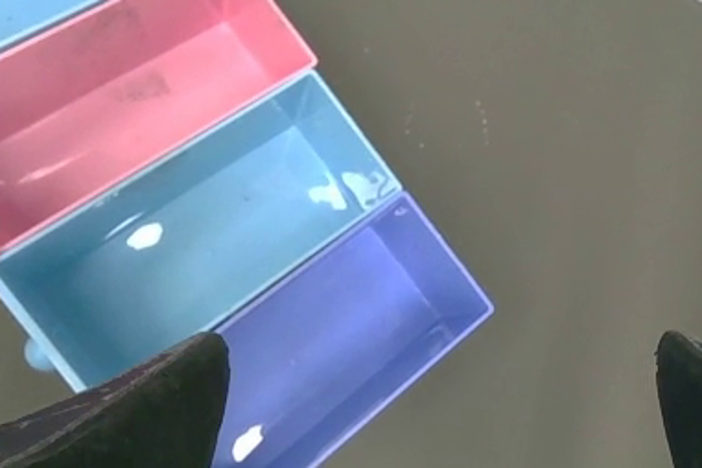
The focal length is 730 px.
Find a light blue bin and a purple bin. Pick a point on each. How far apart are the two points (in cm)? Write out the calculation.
Light blue bin: pixel (157, 260), depth: about 37.2 cm
Purple bin: pixel (341, 338), depth: about 39.7 cm
Offset across the image: about 10.1 cm
Depth offset = 39.7 - 37.2 = 2.5 cm
Straight-line distance = sqrt(offset across the image^2 + depth offset^2) = sqrt(10.1^2 + 2.5^2) = 10.4 cm
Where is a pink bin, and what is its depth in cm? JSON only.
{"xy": [23, 137], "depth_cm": 36.3}
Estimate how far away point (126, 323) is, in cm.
36.2
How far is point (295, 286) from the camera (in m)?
0.39
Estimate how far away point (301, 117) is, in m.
0.39
